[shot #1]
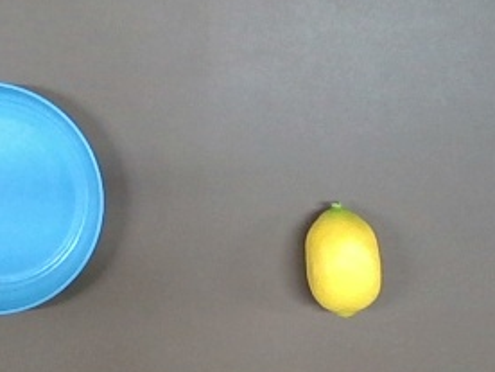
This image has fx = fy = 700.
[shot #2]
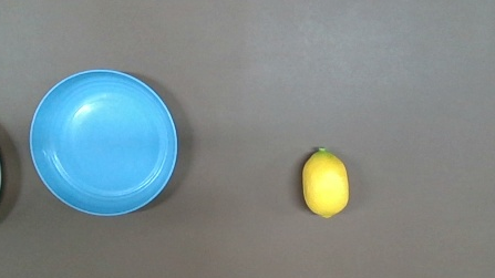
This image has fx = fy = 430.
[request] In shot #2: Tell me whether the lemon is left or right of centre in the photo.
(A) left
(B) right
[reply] B
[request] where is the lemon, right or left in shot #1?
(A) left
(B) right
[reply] B
